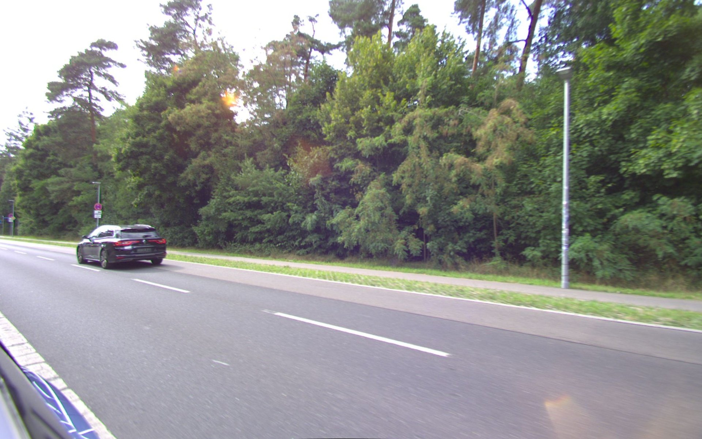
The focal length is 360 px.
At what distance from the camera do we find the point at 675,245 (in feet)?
31.2

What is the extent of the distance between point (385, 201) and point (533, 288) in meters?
6.40

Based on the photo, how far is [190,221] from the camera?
29.1 m

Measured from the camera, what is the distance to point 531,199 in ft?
41.9

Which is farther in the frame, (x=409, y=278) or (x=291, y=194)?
(x=291, y=194)

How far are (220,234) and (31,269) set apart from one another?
1219 centimetres

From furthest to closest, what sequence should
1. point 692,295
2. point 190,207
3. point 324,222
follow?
point 190,207
point 324,222
point 692,295

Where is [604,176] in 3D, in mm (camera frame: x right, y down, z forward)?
(8425, -1308, 11856)

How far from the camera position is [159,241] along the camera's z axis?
1125cm

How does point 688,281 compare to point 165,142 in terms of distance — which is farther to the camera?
point 165,142

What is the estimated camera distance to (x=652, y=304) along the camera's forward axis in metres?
7.14

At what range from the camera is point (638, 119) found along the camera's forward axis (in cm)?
1272

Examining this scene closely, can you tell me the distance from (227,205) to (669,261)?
67.2 ft

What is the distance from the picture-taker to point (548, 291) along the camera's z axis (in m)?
8.66

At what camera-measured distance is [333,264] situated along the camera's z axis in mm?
15827

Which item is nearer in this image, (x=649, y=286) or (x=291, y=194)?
(x=649, y=286)

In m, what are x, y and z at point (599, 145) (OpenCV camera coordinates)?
(8.58, -2.40, 12.34)

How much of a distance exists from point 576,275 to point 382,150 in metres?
10.4

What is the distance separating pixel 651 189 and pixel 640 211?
4298mm

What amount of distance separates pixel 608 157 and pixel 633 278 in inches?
180

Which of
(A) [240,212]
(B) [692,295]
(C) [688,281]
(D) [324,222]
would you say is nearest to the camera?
(B) [692,295]

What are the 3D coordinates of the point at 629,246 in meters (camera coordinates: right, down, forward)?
(8.52, 0.83, 10.94)

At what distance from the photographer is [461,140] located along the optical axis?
17325 mm
